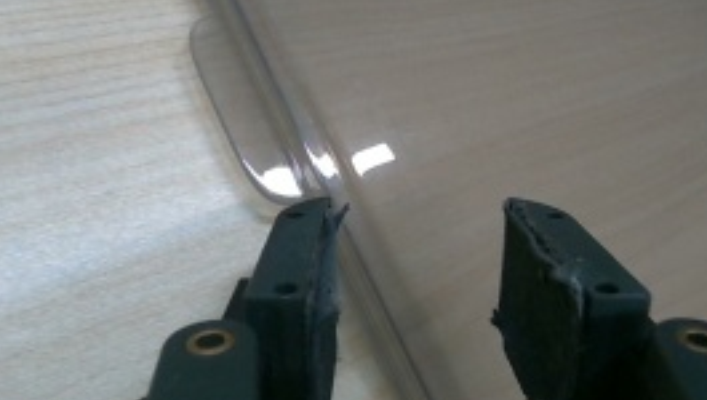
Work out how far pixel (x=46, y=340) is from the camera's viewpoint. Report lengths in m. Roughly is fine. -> 0.09 m
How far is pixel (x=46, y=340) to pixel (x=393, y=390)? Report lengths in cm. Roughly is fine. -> 6 cm
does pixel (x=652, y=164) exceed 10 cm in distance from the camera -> yes
